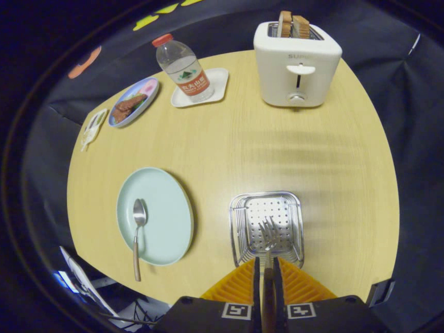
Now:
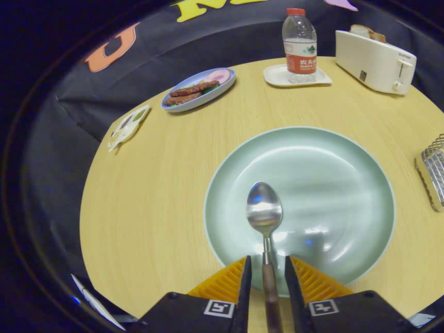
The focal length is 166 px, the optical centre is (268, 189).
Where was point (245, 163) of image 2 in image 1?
[131, 186]
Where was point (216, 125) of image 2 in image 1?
[131, 147]
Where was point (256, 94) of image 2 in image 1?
[160, 115]
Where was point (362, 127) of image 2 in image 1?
[210, 160]
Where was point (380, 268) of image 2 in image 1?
[186, 266]
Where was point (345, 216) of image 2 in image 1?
[167, 228]
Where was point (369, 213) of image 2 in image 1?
[179, 232]
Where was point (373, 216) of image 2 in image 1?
[180, 234]
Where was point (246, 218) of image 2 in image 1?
[131, 216]
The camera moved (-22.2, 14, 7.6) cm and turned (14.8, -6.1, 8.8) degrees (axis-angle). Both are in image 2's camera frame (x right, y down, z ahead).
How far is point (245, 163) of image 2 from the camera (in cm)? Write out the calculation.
Same point in image 1: (131, 186)
Lens distortion: too large to triangulate
Depth by eye ≈ 19.7 cm
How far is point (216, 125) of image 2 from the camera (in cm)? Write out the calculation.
Same point in image 1: (131, 147)
Lens distortion: too large to triangulate
Depth by eye ≈ 25.9 cm
